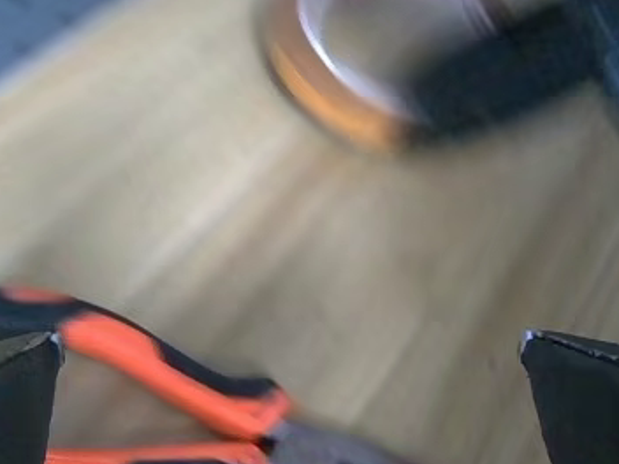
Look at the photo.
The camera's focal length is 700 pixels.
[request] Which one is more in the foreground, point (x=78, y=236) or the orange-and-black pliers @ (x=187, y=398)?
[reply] the orange-and-black pliers @ (x=187, y=398)
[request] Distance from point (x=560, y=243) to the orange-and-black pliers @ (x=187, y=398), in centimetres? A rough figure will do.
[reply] 15 centimetres
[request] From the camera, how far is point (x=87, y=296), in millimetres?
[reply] 215 millimetres
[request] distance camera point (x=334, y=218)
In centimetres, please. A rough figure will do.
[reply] 25 centimetres
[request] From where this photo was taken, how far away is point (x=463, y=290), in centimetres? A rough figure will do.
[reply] 24 centimetres
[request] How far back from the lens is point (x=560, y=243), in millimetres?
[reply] 266 millimetres
